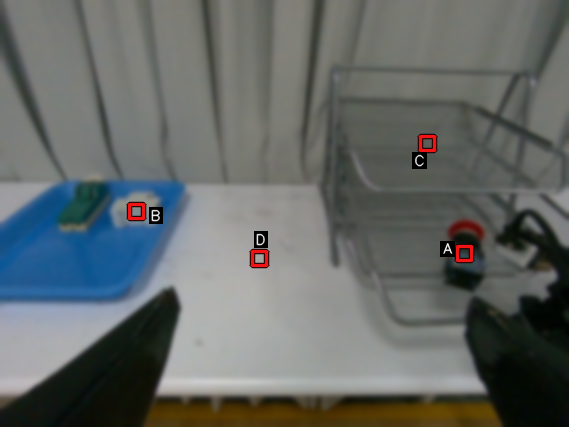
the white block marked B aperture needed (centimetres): 8.3
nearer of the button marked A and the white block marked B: button
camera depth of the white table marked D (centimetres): 53.2
